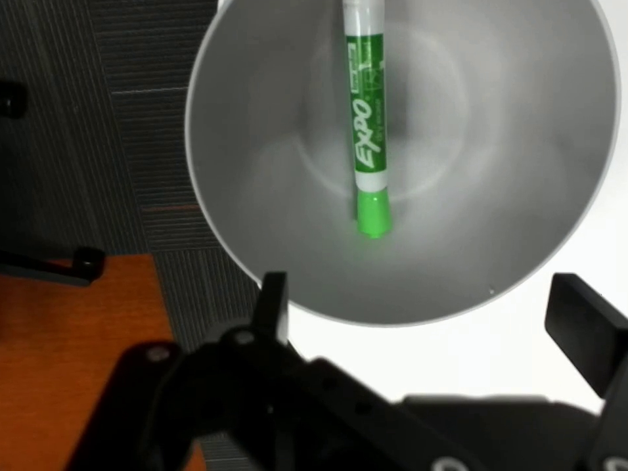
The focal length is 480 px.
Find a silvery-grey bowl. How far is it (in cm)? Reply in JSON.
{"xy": [512, 169], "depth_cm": 24.1}
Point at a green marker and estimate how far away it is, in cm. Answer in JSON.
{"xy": [370, 109], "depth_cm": 22.9}
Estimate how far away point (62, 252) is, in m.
1.134
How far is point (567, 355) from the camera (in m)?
0.146
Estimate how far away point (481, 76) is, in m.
0.239
